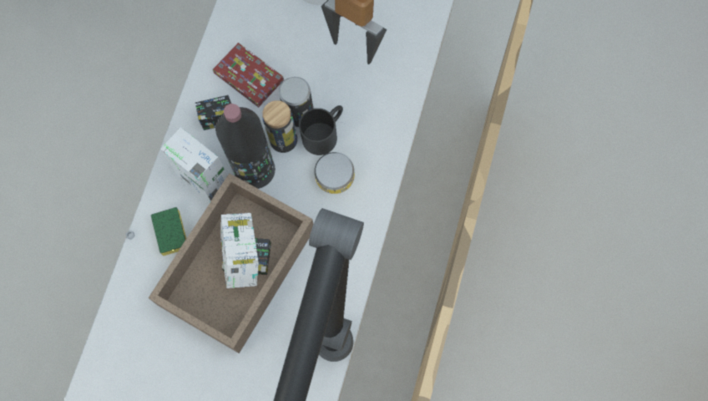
Q: Is it the jar at (x=280, y=126) or the surface at (x=662, y=212) that's closer to the camera?
A: the jar at (x=280, y=126)
Q: How much distance lies between the jar at (x=280, y=126) and the surface at (x=520, y=373), point to point? No need to be exact.
A: roughly 1.2 meters
Q: Compute the depth of the box at (x=211, y=110) in camera coordinates. No need to be exact.
A: roughly 1.9 meters
